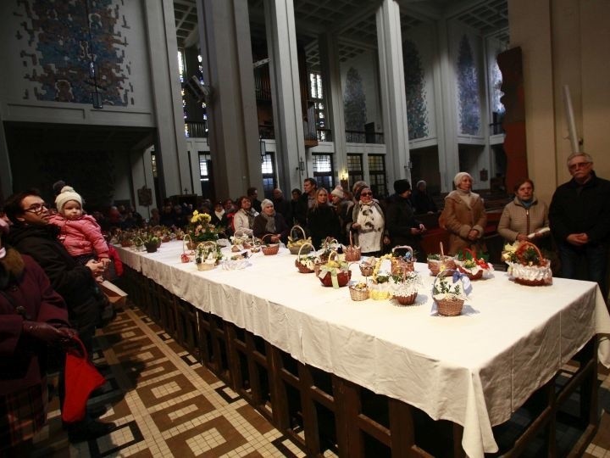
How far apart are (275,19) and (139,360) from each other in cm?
1057

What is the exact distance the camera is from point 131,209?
41.3 ft

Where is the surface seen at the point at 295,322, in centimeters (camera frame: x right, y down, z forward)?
(-5, 53, 207)

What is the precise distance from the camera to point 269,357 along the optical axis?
2.44 m

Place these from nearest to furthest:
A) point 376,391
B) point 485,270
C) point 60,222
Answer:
point 376,391 < point 485,270 < point 60,222

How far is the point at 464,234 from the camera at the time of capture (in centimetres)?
362

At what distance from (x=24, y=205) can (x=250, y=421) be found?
2.10m

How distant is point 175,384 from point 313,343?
1.96m

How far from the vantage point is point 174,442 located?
2480 millimetres

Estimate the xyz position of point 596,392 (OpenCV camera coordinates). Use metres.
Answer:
(1.71, 0.95, 2.06)

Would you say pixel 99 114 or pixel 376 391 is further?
pixel 99 114

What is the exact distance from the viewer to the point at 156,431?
2624 millimetres

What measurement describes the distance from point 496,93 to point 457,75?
3854mm

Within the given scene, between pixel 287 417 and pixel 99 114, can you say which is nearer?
pixel 287 417

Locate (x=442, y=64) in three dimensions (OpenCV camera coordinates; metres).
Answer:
(6.38, -7.63, 16.57)

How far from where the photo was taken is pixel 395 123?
45.5 feet

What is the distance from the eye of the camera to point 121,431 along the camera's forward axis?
8.78 feet

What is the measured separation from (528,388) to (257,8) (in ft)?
53.9

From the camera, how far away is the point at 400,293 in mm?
1903

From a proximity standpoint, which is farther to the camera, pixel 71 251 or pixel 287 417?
pixel 71 251

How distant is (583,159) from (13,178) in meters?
15.7

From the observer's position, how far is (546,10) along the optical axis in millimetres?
3884

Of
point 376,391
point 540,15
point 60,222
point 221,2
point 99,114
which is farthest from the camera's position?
point 99,114
